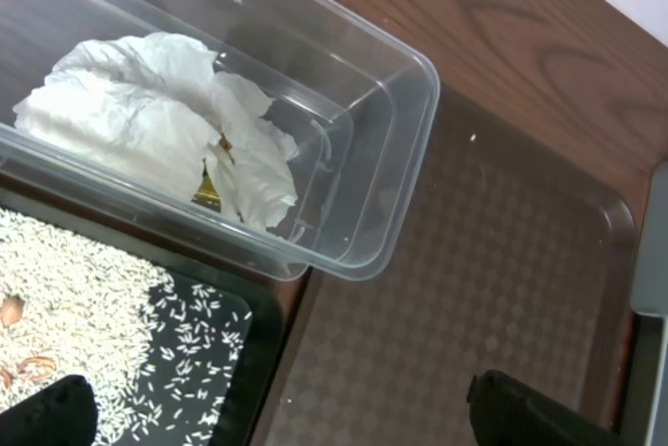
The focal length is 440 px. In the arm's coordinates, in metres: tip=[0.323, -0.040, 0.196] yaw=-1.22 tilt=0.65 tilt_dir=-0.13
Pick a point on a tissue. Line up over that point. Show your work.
Tissue: at (134, 106)
Where the gripper would land: (176, 325)
Error right in the image ≈ -0.032 m
Error up in the image ≈ 0.115 m
Image right, in the arm's axes = (cos(yaw), sin(yaw)) = (cos(-1.22), sin(-1.22)) = (0.344, -0.939)
Image up, in the arm's axes = (-sin(yaw), cos(yaw)) = (0.939, 0.344)
Move = error right * image right + error up * image up = -0.032 * (0.344, -0.939) + 0.115 * (0.939, 0.344) = (0.097, 0.070) m
Target = tip + move = (0.323, -0.040) + (0.097, 0.070) = (0.420, 0.030) m
Length of the move = sqrt(0.097^2 + 0.070^2) = 0.120 m
Lined up already (within 0.02 m)? 0.120 >= 0.02, so no
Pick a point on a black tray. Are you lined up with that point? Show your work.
Black tray: at (244, 300)
Where the gripper would land: (176, 325)
Error right in the image ≈ 0.045 m
Error up in the image ≈ 0.016 m
Image right, in the arm's axes = (cos(yaw), sin(yaw)) = (cos(-1.22), sin(-1.22)) = (0.344, -0.939)
Image up, in the arm's axes = (-sin(yaw), cos(yaw)) = (0.939, 0.344)
Move = error right * image right + error up * image up = 0.045 * (0.344, -0.939) + 0.016 * (0.939, 0.344) = (0.031, -0.037) m
Target = tip + move = (0.323, -0.040) + (0.031, -0.037) = (0.354, -0.077) m
Length of the move = sqrt(0.031^2 + (-0.037)^2) = 0.048 m
Lined up (within 0.02 m)? 0.048 >= 0.02, so no
